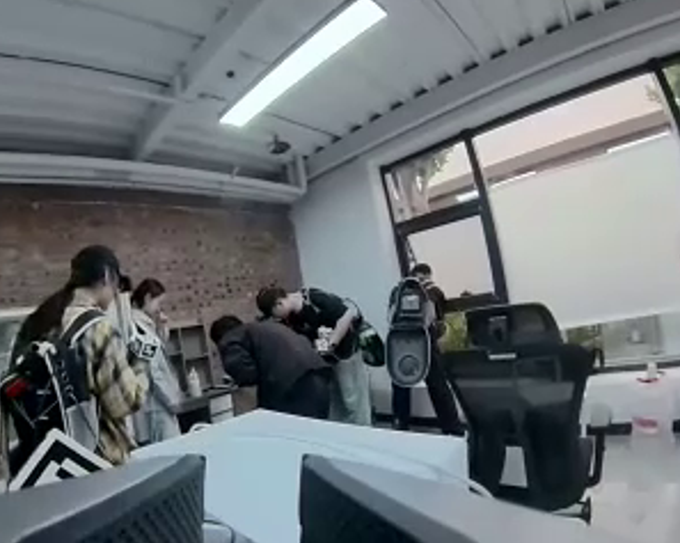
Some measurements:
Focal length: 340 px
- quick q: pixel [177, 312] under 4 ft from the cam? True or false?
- False
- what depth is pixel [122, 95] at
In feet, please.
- 6.6 ft
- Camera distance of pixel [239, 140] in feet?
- 10.3 ft
